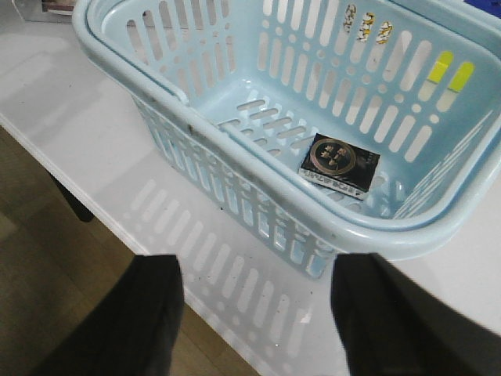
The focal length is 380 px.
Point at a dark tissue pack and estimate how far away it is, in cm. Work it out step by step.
Pixel: (337, 164)
Endpoints: (307, 154), (372, 177)
Apparent size = sqrt((372 - 307)^2 + (177 - 154)^2) = 69 px
Actual size ≈ 7.1 cm
Depth = focal length * actual size / apparent size = 380 * 7.1 / 69 = 39.1 cm
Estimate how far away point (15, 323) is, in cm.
104.9
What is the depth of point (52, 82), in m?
0.51
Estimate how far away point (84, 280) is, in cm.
111.7
